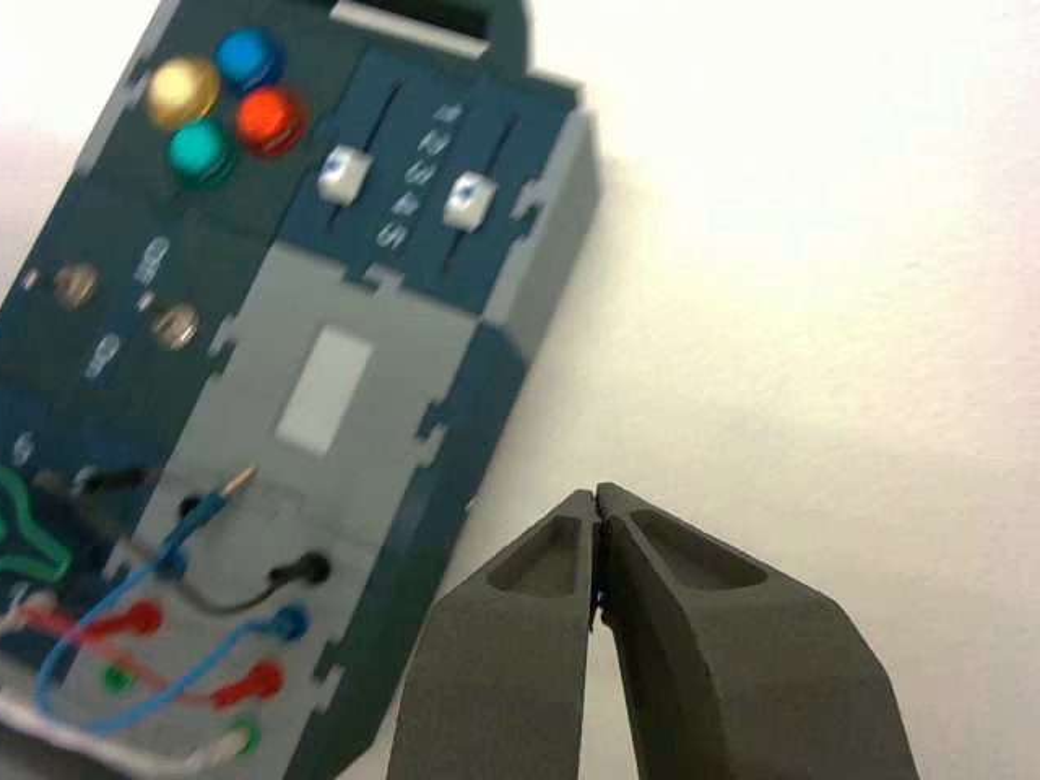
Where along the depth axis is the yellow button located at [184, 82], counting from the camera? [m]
0.299 m.
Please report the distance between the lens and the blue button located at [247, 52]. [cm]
Around 29.6 cm.
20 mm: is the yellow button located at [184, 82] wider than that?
Yes.
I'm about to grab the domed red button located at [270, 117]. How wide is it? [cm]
Somewhere near 2.9 cm.
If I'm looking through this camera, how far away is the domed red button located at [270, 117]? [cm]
About 28.8 cm from the camera.
